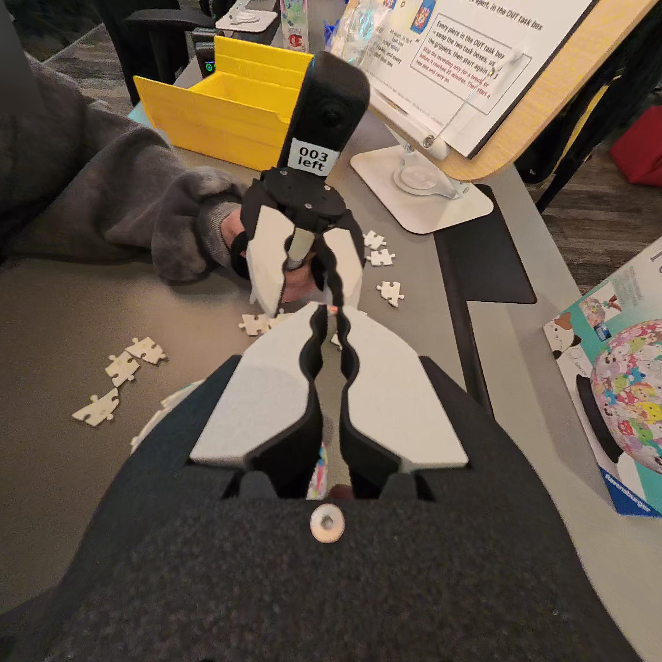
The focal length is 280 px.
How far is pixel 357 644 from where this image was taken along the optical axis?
0.037 metres

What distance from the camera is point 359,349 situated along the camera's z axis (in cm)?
9.7

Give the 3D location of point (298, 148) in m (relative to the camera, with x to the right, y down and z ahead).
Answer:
(-0.026, -0.147, 0.224)

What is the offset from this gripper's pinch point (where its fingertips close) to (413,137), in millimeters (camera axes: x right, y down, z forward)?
(91, -203, 162)

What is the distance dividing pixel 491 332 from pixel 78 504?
17.35 inches

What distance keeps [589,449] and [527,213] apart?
0.361m

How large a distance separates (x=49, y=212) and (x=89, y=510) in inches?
12.88

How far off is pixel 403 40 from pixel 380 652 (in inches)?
18.99

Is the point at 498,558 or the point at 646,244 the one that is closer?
the point at 498,558

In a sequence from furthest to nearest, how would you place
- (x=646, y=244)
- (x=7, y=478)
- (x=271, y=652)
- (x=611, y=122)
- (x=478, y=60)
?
(x=646, y=244), (x=611, y=122), (x=478, y=60), (x=7, y=478), (x=271, y=652)

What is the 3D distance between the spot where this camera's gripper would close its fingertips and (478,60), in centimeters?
31.7

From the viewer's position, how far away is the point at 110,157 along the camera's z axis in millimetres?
312

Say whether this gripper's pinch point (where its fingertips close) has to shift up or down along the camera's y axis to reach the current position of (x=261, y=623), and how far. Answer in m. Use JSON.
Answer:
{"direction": "down", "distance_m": 0.051}

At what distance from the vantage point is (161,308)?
334 mm

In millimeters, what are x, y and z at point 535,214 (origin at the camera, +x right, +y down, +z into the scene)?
(331, -189, 449)

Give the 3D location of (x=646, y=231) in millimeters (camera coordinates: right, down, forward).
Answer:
(1662, -522, 1462)

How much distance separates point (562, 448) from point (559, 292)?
0.208m

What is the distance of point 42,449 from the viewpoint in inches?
9.94

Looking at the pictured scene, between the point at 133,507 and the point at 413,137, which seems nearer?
the point at 133,507

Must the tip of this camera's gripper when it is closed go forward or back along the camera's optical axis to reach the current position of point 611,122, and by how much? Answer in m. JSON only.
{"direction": "forward", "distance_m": 0.468}

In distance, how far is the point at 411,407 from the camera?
7.6 cm

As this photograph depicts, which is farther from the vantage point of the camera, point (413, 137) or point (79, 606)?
point (413, 137)

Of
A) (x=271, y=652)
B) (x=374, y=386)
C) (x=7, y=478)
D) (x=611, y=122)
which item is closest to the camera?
(x=271, y=652)

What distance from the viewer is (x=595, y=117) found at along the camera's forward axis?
61.8 cm

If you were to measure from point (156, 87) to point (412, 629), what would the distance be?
2.042 feet

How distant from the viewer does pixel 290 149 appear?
0.743 feet

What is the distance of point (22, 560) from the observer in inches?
8.42
